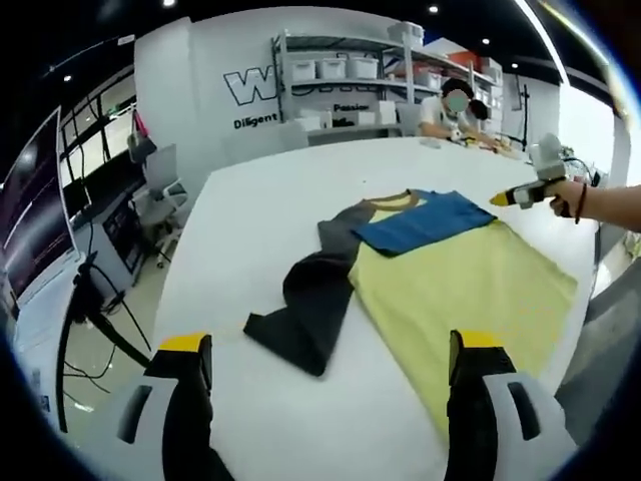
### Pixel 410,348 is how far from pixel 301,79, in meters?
About 2.26 m.

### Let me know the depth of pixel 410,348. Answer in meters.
About 0.18 m.

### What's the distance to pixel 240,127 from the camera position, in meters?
About 2.14 m.

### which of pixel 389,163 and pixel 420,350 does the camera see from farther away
Pixel 389,163.

